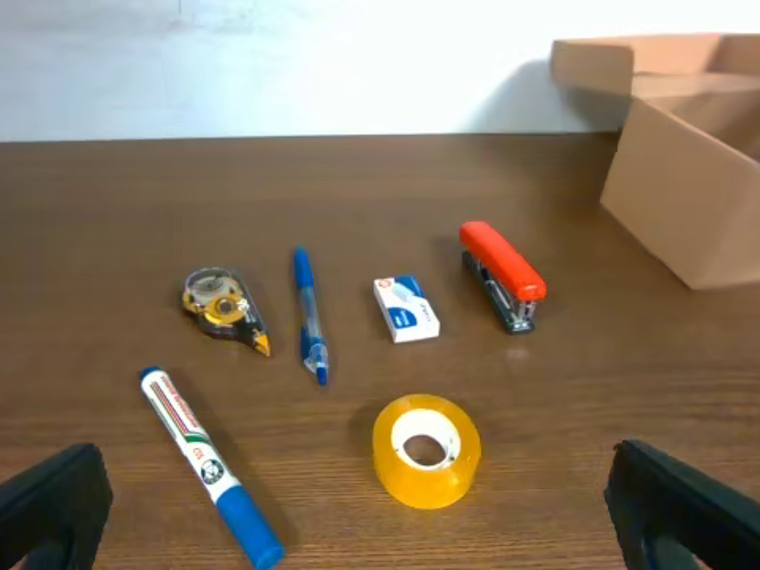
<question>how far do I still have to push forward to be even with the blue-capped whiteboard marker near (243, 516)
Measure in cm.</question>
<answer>9.3</answer>
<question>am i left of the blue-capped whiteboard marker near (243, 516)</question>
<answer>no</answer>
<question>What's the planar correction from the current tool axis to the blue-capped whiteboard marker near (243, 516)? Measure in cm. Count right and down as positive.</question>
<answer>-5.5, 12.5</answer>
